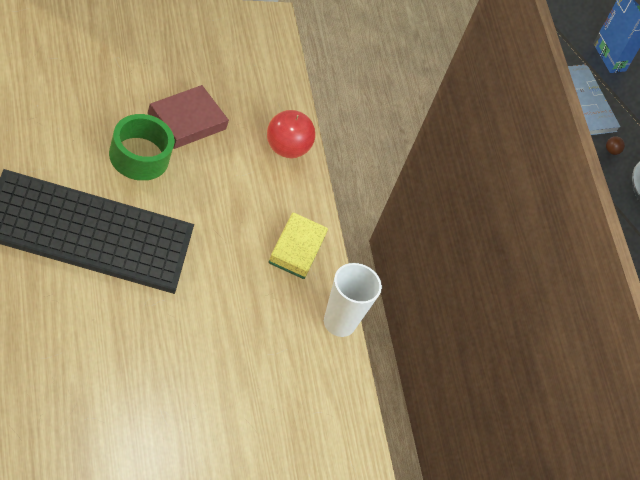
Q: How much distance separates the camera from the keyboard at <92, 231>, in centimetres? Return JSON.
A: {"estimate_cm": 249}
Q: Can you tell how far the box at <190, 115> is from the camera, in centimetres? Return JSON.
A: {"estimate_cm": 266}
Q: Need depth of the sponge at <298, 245> from the camera. I need it in centimetres. Return JSON.
A: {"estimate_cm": 256}
Q: Give me the direct distance from pixel <30, 206> to pixel <65, 203>. I need it in centimetres. Return JSON.
A: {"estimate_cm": 5}
Q: What's the spatial distance between the box at <190, 115> and pixel <309, 128>, in centimetres? Return JSON.
A: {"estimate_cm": 19}
Q: How far does pixel <65, 203> lie from the point of view of this shot, in centimetres? Return JSON.
A: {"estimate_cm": 251}
Q: How far does the camera sit from pixel <140, 130>, in centimetres? Return JSON.
A: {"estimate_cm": 262}
